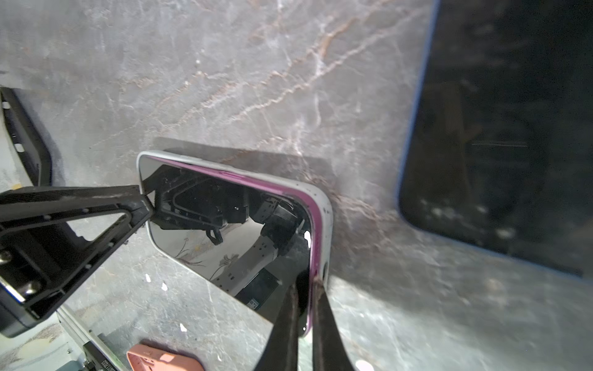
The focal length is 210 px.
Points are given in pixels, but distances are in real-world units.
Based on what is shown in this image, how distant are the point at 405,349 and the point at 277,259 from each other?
0.069 m

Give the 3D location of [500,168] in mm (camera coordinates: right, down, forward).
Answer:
(57, -3, 61)

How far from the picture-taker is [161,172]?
0.145 meters

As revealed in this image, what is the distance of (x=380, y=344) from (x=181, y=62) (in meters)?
0.181

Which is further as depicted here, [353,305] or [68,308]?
[68,308]

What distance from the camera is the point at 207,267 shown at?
135mm

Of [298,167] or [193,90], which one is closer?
[298,167]

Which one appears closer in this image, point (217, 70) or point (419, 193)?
point (419, 193)

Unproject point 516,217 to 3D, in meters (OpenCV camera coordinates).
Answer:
(0.063, 0.011, 0.062)

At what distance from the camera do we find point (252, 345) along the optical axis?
15.1 cm

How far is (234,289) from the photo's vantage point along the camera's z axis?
0.124 meters

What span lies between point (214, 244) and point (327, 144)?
91mm

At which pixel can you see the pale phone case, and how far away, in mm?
[326, 225], 94 mm

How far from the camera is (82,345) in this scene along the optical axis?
1.396ft

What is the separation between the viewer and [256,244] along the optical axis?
0.112m

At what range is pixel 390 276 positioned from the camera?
9.2 centimetres

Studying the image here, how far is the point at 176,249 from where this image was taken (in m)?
0.150

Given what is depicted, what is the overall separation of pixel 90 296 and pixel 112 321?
0.072 metres
